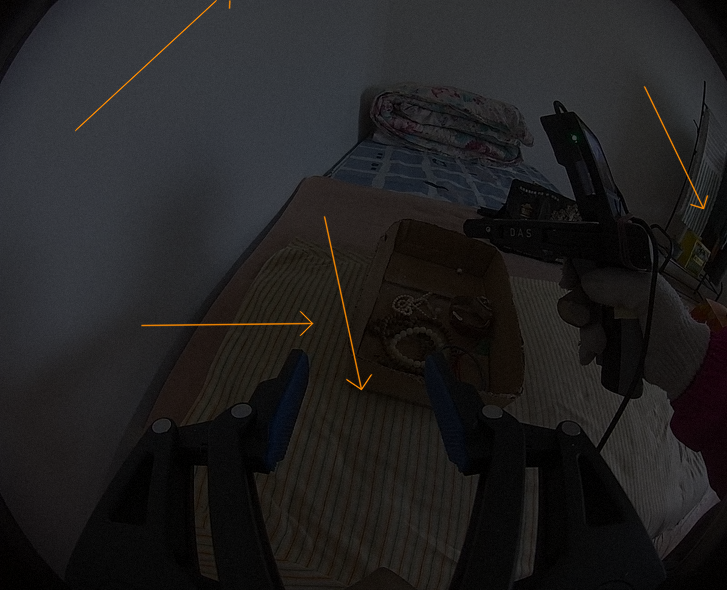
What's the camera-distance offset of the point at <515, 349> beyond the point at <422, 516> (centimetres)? ~8.2 cm.
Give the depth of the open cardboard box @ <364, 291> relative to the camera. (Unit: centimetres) ~28.7 cm.
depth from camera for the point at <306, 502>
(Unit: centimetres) ~17.8 cm.
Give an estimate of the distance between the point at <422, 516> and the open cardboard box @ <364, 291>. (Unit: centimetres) ~22.8 cm.
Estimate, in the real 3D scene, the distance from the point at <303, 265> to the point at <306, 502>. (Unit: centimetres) ~30.8 cm.
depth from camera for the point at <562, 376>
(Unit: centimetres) ~29.2 cm.
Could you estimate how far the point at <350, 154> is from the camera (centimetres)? ~95.4 cm.
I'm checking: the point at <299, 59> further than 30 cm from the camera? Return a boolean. True
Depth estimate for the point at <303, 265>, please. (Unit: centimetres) ~40.0 cm.
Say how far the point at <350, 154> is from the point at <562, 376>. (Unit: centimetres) ~95.2 cm.
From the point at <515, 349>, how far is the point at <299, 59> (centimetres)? ~59.7 cm.
